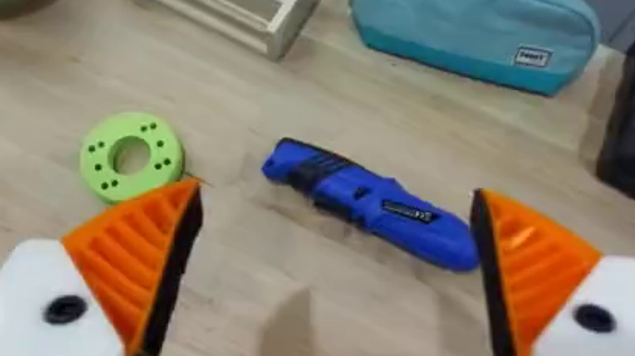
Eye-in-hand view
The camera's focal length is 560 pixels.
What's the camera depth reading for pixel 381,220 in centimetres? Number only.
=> 47.2
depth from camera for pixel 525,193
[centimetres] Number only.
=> 53.0
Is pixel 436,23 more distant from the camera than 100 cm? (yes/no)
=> no
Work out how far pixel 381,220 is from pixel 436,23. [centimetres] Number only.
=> 19.8
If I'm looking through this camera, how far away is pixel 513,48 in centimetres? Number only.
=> 52.8
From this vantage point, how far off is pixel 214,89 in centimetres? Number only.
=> 55.0
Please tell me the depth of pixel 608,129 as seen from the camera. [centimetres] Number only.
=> 54.6
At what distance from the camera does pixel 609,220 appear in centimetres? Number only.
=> 52.6
